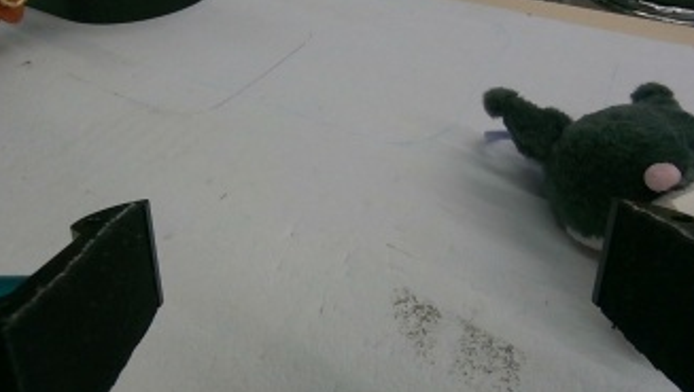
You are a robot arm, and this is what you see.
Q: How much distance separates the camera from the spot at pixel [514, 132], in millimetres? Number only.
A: 205
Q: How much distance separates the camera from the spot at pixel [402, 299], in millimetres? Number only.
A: 183
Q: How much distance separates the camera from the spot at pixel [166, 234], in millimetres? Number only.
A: 207
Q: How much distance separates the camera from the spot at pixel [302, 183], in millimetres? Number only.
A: 231
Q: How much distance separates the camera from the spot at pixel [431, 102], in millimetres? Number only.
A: 281
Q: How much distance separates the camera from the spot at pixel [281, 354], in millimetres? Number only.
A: 166
